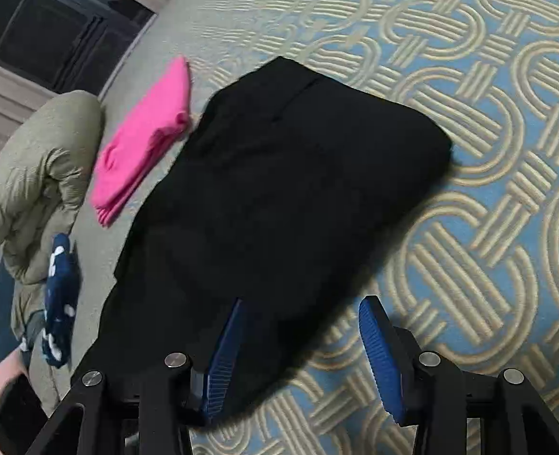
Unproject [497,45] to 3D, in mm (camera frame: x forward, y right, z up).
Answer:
(108, 118, 101)

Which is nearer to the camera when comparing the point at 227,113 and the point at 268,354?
the point at 268,354

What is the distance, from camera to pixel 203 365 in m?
0.077

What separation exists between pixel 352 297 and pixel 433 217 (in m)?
0.052

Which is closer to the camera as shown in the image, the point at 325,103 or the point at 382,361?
the point at 382,361

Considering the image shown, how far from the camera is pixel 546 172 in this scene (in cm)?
8.5

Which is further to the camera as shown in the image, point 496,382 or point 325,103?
point 325,103

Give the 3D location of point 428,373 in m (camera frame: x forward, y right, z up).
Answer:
(0.065, 0.039, -0.039)

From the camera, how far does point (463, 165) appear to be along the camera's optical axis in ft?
0.375

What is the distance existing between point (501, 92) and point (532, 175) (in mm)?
48

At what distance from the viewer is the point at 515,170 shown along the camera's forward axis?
9.6 cm

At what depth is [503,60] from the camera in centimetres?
10.5

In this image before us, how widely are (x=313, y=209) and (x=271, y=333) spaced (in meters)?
0.067

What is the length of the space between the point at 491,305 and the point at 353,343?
6.3 centimetres

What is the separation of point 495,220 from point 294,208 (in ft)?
0.338

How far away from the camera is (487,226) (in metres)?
0.101

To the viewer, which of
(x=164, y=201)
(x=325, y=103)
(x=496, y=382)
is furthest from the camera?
(x=164, y=201)

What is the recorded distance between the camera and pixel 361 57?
17.3cm

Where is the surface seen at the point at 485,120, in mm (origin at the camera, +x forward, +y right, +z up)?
(110, 97, 51)

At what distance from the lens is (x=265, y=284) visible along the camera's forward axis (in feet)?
0.519

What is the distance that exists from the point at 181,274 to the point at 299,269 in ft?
0.346

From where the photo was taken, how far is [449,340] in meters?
0.098

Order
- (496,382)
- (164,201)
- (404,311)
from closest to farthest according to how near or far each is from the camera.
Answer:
(496,382), (404,311), (164,201)
